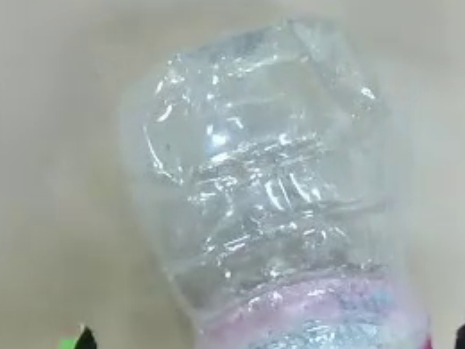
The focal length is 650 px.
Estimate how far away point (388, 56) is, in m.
0.163
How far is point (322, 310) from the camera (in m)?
0.120
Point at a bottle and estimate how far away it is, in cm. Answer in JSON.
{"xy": [283, 260], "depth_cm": 11.7}
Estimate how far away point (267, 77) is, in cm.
11.4
